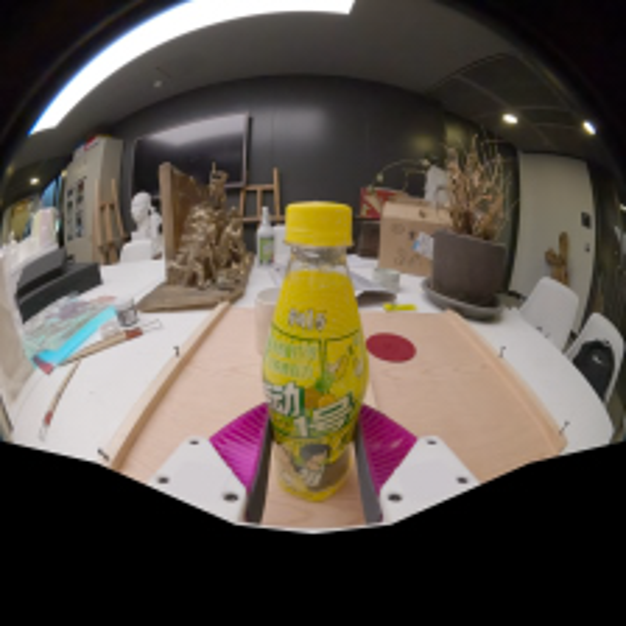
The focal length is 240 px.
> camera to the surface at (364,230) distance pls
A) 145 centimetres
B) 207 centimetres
B) 207 centimetres
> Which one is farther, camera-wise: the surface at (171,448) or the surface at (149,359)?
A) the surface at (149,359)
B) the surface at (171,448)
A) the surface at (149,359)
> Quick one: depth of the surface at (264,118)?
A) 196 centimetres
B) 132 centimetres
A) 196 centimetres
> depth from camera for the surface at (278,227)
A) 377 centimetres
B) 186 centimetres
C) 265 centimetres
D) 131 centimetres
B) 186 centimetres
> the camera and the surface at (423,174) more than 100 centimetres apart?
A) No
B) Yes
B) Yes
